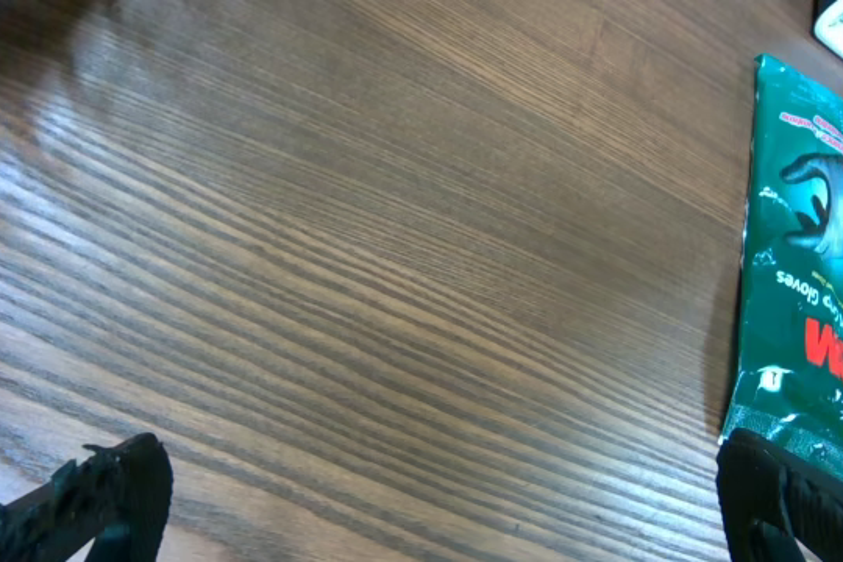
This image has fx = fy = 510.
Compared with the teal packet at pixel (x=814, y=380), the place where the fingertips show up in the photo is lower.
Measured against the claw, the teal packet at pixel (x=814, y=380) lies right.
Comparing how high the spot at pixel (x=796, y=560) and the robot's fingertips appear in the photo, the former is lower.
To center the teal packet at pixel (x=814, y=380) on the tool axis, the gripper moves 9.0 inches right and 4.9 inches down.
